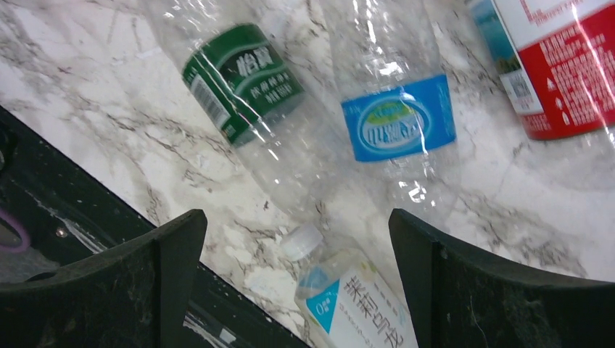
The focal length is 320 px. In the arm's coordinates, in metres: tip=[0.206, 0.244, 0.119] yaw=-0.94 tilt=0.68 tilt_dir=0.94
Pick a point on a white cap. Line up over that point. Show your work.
White cap: pixel (302, 241)
Where the gripper would land: (332, 169)
Gap right in the picture ≈ -0.014 m
Gap up in the picture ≈ -0.045 m
Picture right, in the arm's axes = (cos(yaw), sin(yaw)) = (cos(-0.94), sin(-0.94)) = (0.590, -0.808)
Picture up, in the arm's axes = (-sin(yaw), cos(yaw)) = (0.808, 0.590)
Move = gap right × picture right + gap up × picture up = -0.014 × (0.590, -0.808) + (-0.045) × (0.808, 0.590) = (-0.045, -0.015) m
Target = tip + move = (0.206, 0.244) + (-0.045, -0.015) = (0.161, 0.229) m
Distance to move = √((-0.045)² + (-0.015)²) = 0.047 m
Lined up already (within 0.02 m)? 0.047 ≥ 0.02, so no
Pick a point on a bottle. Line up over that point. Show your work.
Bottle: pixel (351, 306)
Where the gripper would land: (332, 169)
Gap right in the picture ≈ 0.024 m
Gap up in the picture ≈ -0.083 m
Picture right, in the arm's axes = (cos(yaw), sin(yaw)) = (cos(-0.94), sin(-0.94)) = (0.590, -0.808)
Picture up, in the arm's axes = (-sin(yaw), cos(yaw)) = (0.808, 0.590)
Move = gap right × picture right + gap up × picture up = 0.024 × (0.590, -0.808) + (-0.083) × (0.808, 0.590) = (-0.053, -0.068) m
Target = tip + move = (0.206, 0.244) + (-0.053, -0.068) = (0.153, 0.176) m
Distance to move = √((-0.053)² + (-0.068)²) = 0.086 m
Lined up already (within 0.02 m)? 0.086 ≥ 0.02, so no
